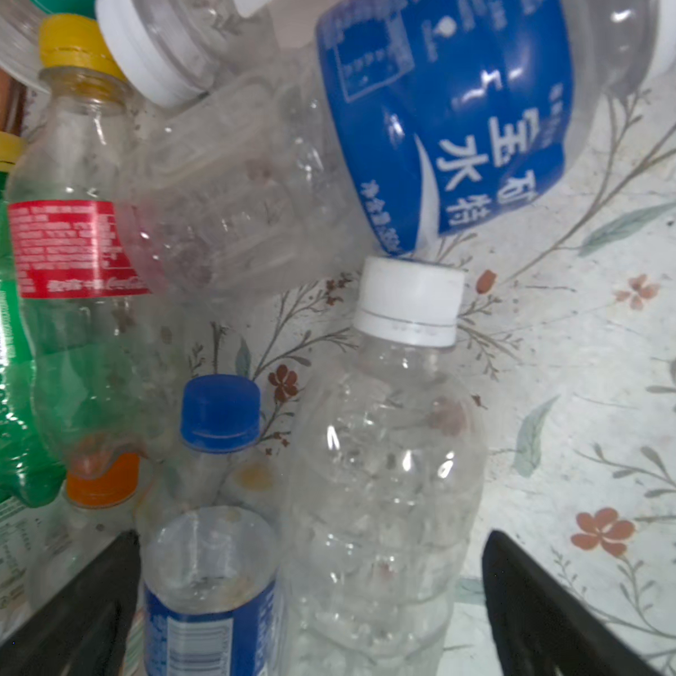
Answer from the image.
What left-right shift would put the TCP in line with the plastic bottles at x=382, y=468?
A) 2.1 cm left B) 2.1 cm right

B) 2.1 cm right

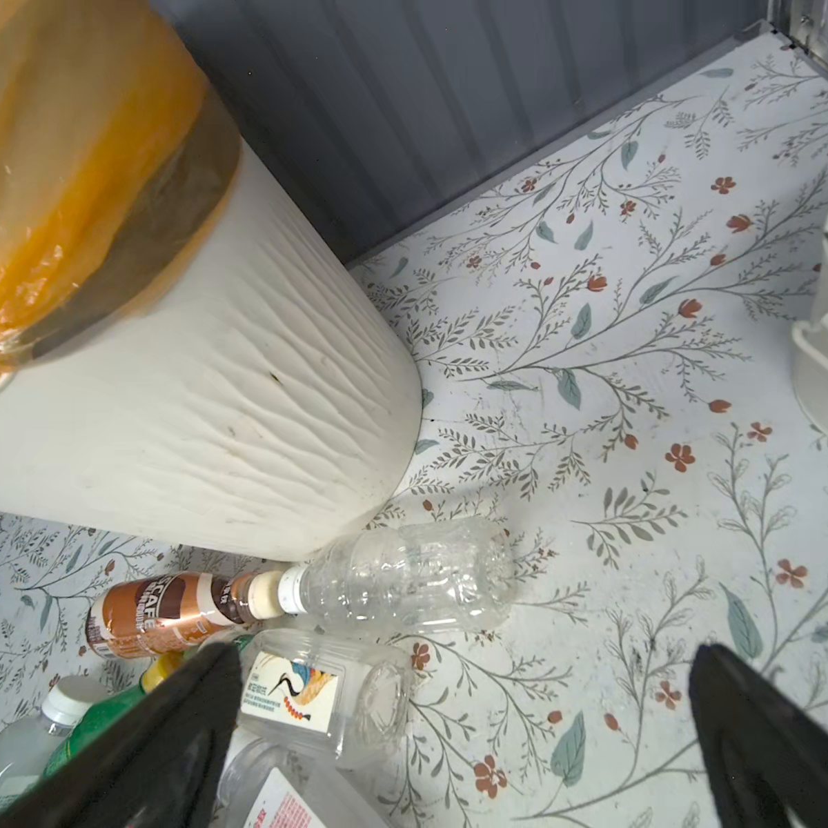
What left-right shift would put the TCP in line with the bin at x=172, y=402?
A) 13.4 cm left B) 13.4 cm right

A) 13.4 cm left

